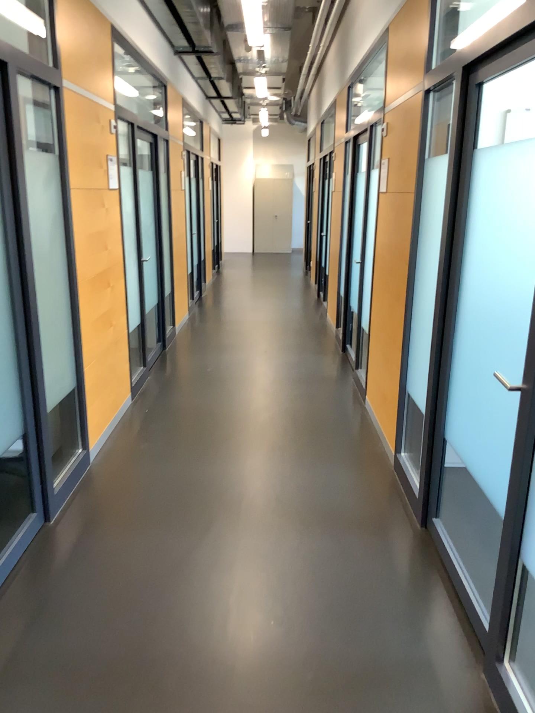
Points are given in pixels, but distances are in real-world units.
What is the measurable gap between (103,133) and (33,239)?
52.5 inches

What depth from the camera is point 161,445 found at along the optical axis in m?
3.79

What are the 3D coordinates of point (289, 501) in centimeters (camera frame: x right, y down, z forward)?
(12, 80, 312)

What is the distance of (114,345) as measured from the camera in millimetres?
4031

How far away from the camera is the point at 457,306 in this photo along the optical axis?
244cm

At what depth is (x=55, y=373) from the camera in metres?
3.07

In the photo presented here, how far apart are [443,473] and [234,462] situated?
121 cm

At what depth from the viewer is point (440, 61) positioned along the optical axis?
2.63 metres

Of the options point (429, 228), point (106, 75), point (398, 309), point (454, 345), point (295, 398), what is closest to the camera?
point (454, 345)

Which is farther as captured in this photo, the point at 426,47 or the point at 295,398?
the point at 295,398

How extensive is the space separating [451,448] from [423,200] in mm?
1268

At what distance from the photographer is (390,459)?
356 centimetres

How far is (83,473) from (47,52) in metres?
2.21

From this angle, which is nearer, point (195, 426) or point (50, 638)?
point (50, 638)

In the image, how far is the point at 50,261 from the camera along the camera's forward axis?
3.01 metres

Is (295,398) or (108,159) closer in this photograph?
(108,159)

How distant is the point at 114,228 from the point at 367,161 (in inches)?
76.1

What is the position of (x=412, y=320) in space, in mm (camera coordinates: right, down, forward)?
(781, -152, 3166)

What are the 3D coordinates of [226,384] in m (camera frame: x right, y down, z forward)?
(-0.34, 0.30, 4.98)

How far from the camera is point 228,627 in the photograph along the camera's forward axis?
2.21m

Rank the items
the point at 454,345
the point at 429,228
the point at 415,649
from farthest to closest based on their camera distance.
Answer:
the point at 429,228 > the point at 454,345 > the point at 415,649

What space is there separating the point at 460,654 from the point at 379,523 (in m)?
0.87

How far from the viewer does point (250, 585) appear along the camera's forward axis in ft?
8.02
